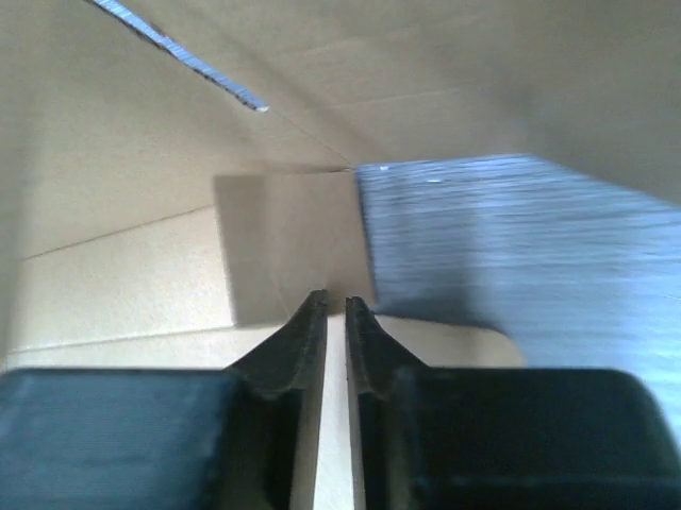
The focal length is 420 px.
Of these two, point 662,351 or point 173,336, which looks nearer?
point 662,351

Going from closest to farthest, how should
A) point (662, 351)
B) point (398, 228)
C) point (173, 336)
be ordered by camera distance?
point (662, 351)
point (398, 228)
point (173, 336)

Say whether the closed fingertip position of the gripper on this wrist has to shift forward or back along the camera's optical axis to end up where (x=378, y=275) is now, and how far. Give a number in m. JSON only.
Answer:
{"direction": "forward", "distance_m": 0.020}

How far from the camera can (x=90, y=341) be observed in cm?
23.4

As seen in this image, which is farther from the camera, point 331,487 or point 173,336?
point 173,336

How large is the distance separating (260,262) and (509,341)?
0.334ft

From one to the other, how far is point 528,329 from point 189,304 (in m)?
0.154

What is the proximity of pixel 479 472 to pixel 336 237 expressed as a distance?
0.474 feet

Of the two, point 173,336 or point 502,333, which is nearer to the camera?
point 502,333

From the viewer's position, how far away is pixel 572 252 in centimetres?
14.2

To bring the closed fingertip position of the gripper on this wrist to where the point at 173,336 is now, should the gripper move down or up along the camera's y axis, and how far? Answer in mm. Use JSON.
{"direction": "down", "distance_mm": 23}

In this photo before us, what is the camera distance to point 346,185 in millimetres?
173

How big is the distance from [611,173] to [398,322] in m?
0.089

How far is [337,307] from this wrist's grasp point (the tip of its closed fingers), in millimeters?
22

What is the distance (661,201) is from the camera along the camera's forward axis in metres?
0.133

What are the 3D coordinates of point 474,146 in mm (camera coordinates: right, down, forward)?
(45, -37, 142)

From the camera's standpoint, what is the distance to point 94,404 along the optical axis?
33 millimetres

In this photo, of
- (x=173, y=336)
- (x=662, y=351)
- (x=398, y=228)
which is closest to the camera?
(x=662, y=351)

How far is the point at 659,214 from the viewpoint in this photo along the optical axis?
13.3 cm

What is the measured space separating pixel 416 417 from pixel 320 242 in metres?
0.139

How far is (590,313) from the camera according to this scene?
0.139 m

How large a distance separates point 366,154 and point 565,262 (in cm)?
8.0

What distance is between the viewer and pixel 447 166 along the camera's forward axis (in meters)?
0.161

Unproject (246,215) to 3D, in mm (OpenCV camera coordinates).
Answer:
(-40, -17, 176)

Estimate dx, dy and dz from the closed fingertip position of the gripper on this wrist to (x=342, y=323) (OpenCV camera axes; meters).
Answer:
(0.003, 0.011, 0.025)

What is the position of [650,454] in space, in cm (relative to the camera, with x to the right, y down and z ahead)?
(2.3, 1.5, 3.1)

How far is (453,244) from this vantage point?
0.158 metres
